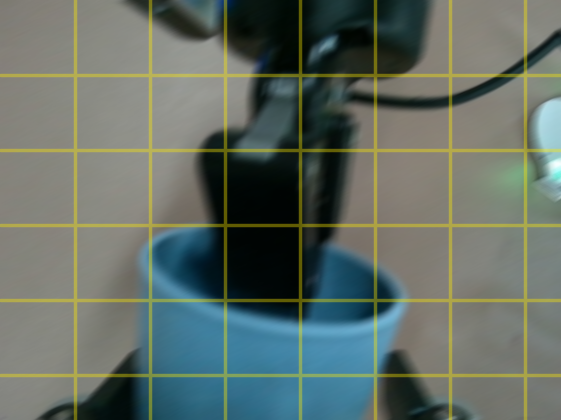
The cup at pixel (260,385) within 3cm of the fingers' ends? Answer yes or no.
no
